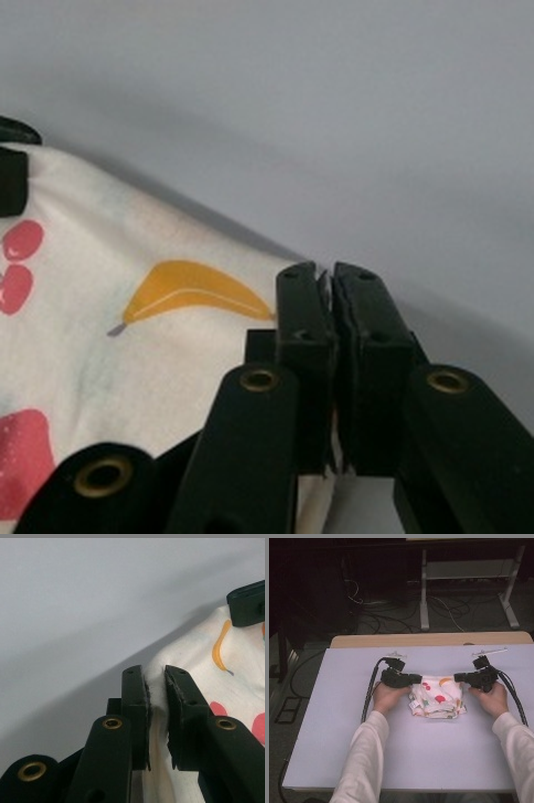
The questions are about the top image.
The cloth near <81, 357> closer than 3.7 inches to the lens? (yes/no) No.
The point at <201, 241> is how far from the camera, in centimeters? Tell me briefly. The point at <201, 241> sits 13.1 centimeters from the camera.
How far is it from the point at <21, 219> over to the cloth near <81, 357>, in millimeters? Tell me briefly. Between the point at <21, 219> and the cloth near <81, 357>, the distance is 63 millimeters.
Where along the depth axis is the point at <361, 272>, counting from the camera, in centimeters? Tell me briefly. Measured from the camera, the point at <361, 272> is 10.0 centimeters away.
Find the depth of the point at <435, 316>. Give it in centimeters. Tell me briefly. In camera coordinates, the point at <435, 316> has a depth of 13.2 centimeters.
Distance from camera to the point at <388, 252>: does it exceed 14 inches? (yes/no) No.
